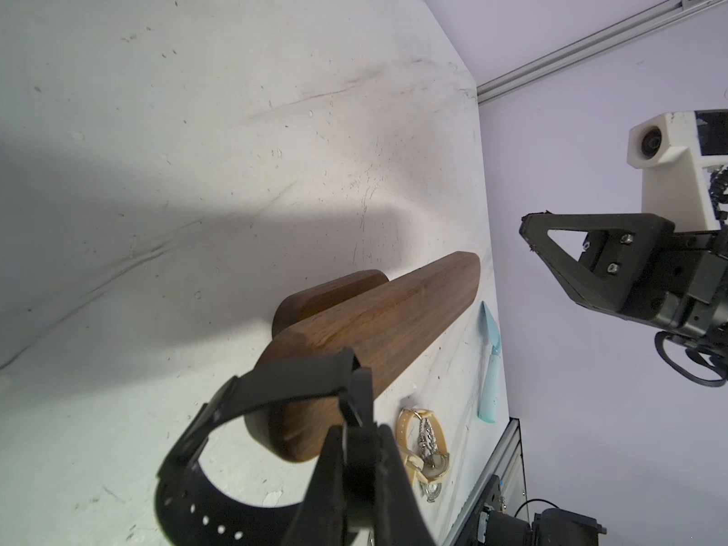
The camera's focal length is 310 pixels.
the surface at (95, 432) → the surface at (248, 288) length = 9.2 centimeters.
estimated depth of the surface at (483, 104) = 75.3 centimeters.
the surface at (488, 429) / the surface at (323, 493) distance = 56.7 centimeters.
